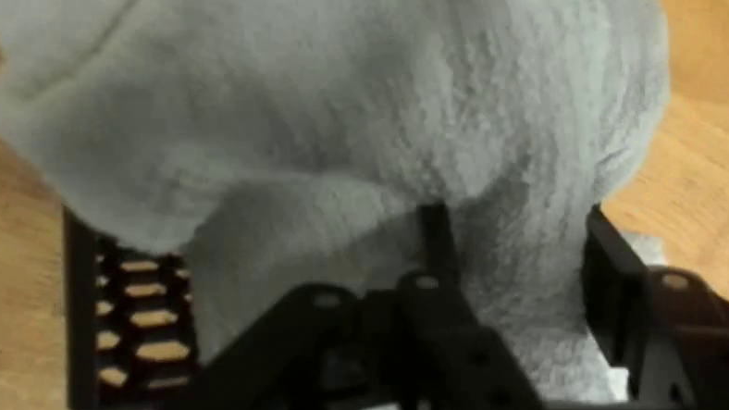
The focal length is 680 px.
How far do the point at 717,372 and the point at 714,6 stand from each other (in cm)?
32.7

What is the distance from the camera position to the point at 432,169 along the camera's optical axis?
5.58 inches

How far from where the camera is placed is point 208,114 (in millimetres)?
135

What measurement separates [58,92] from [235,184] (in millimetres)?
38

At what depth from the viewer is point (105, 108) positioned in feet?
0.428

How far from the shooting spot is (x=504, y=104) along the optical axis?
0.450 feet

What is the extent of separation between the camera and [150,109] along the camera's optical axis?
5.21 inches

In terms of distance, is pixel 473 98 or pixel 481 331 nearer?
pixel 481 331

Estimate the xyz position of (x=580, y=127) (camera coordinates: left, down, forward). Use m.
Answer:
(-0.045, -0.016, 0.140)

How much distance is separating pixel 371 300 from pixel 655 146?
29.6cm

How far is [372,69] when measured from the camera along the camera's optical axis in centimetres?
13.6

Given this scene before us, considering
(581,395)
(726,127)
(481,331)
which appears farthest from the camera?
(726,127)

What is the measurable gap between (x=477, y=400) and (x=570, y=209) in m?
0.067

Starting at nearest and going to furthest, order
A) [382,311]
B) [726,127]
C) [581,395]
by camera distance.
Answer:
[382,311] < [581,395] < [726,127]

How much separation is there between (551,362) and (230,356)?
0.076m

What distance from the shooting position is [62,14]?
0.433 ft

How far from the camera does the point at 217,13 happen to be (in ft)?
0.419

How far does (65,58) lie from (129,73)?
0.046 feet

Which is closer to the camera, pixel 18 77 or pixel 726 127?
pixel 18 77

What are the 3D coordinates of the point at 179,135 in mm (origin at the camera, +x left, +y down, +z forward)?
(37, -14, 135)

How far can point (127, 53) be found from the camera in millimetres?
127

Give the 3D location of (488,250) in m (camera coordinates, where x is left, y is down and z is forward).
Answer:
(-0.027, 0.010, 0.146)

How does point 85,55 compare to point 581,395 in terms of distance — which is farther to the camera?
point 581,395
